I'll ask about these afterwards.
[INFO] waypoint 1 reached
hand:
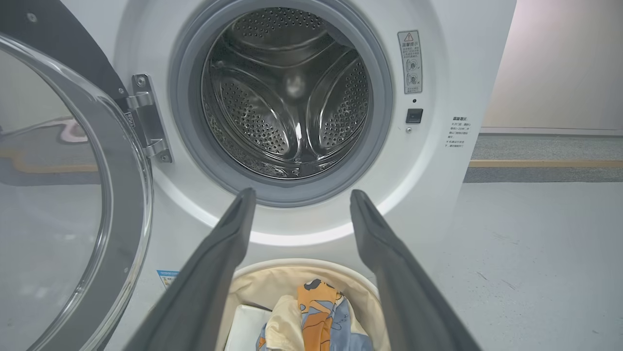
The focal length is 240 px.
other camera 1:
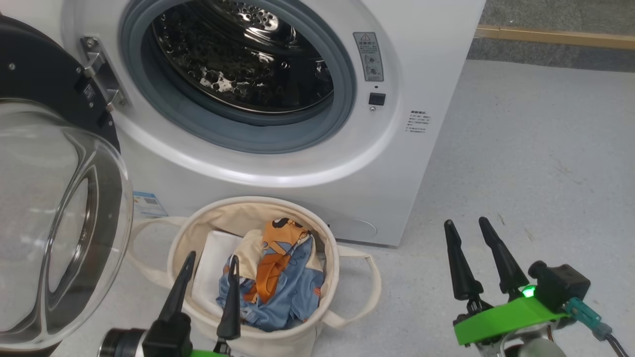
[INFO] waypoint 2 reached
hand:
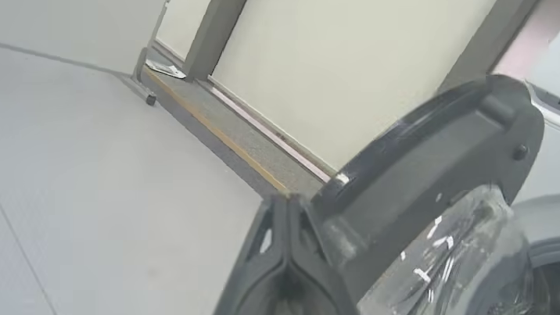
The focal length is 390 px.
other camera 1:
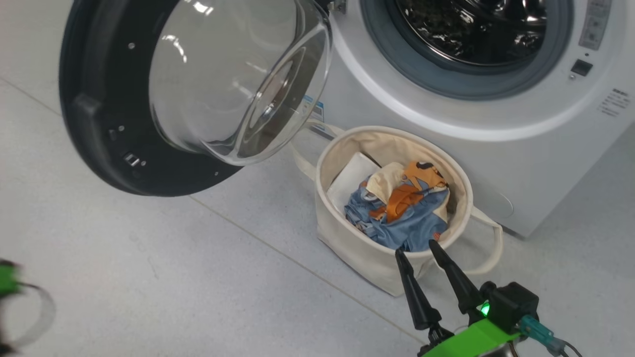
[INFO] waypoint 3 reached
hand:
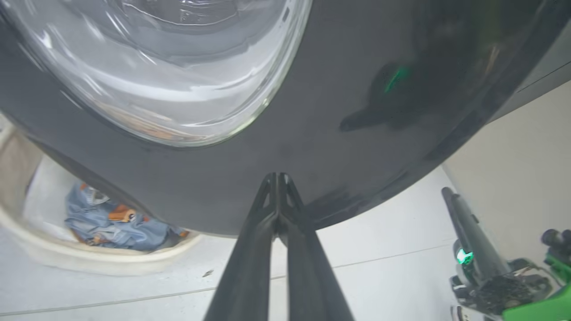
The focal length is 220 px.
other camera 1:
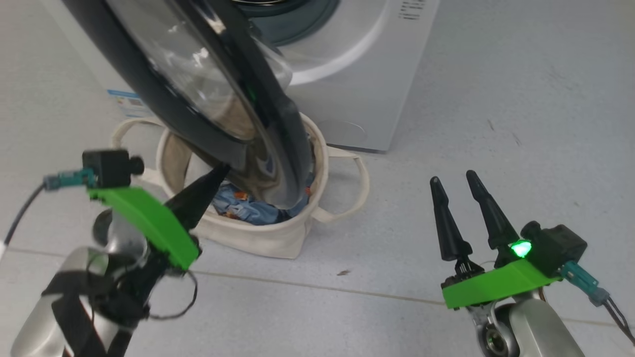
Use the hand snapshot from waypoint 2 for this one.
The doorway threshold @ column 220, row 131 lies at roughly 184.5 cm from the camera.
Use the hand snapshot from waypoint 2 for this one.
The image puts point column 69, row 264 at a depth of 89.9 cm.
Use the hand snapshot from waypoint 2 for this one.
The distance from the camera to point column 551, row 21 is 136.6 cm.
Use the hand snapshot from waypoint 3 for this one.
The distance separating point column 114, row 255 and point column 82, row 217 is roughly 7.7 cm.
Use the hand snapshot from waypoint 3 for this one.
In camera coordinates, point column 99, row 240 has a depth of 33.2 cm.
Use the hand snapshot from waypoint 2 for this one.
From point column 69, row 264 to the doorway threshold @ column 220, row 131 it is 103.6 cm.
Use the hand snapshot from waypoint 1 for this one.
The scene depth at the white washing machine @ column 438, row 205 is 42.0 cm.
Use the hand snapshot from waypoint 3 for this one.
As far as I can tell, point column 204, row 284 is 55.2 cm from the camera.
